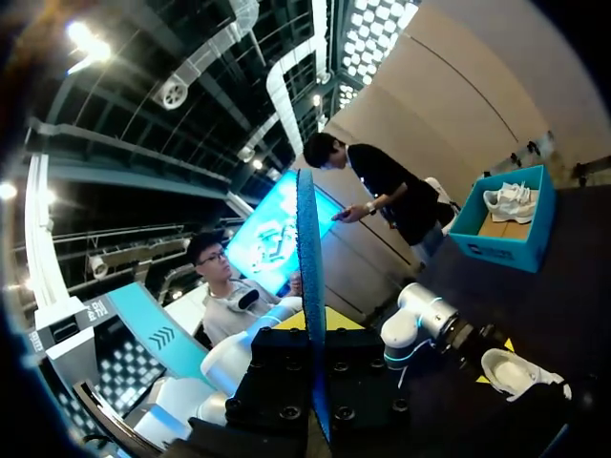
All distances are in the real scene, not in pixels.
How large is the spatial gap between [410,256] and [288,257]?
1.300m

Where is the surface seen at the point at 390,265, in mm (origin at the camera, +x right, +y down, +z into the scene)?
(769, 332, 2047)

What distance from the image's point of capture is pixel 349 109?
6.066ft

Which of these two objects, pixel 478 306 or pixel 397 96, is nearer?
pixel 478 306

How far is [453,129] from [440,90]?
49.6 cm

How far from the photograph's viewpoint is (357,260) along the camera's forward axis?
80.36 inches

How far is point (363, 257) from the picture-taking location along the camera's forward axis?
6.677 ft

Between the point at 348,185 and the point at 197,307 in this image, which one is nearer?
the point at 348,185

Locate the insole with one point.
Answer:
[307, 248]

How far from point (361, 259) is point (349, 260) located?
12.0 cm

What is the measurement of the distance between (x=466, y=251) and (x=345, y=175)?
151.2 cm

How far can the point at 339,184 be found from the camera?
1.959 m

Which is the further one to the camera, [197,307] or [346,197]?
[197,307]

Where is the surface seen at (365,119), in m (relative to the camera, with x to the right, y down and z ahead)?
(0.492, -1.230, 1.863)

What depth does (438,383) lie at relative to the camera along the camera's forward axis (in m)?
0.381

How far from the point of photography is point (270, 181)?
281.59 inches

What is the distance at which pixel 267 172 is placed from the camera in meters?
7.028

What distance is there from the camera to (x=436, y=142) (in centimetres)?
186.9
